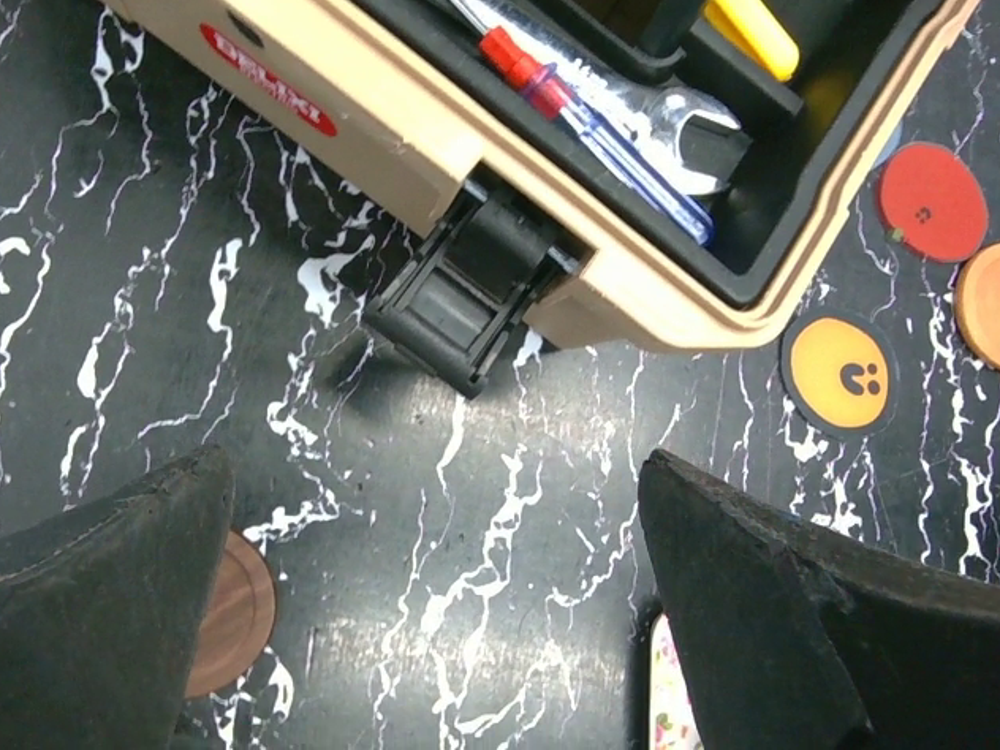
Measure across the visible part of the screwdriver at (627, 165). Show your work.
True size ~ 11.9 cm
Endpoints: (487, 33), (708, 241)
Apparent size = sqrt((708 - 487)**2 + (241 - 33)**2) = 303 px
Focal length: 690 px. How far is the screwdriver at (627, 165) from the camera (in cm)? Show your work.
Depth = focal length * true size / apparent size = 690 * 11.9 / 303 = 27.1 cm
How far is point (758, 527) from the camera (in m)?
0.096
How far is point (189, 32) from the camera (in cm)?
33.0
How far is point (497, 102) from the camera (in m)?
0.228
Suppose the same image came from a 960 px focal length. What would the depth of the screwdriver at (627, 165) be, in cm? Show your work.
Depth = focal length * true size / apparent size = 960 * 11.9 / 303 = 37.7 cm
